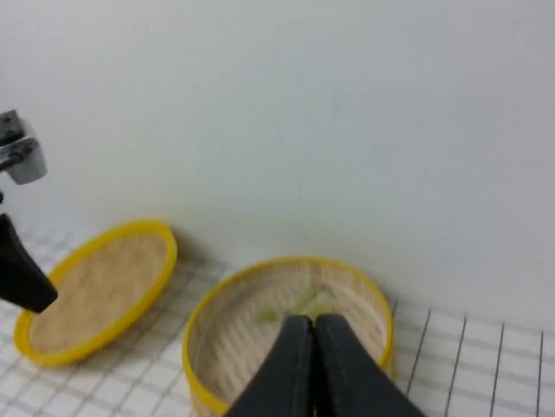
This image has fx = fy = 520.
### How far does the camera sit from the basket located at x=192, y=347 (m)? A rough figure will do.
About 0.62m from the camera.

### Need the closer of the spot at pixel x=177, y=220 and the spot at pixel x=167, y=381 to the camera.
The spot at pixel x=167, y=381 is closer to the camera.

### How far does the spot at pixel x=56, y=120 lie from the point of view of this shot (m)? A rough figure will do.
I'd estimate 0.80m.

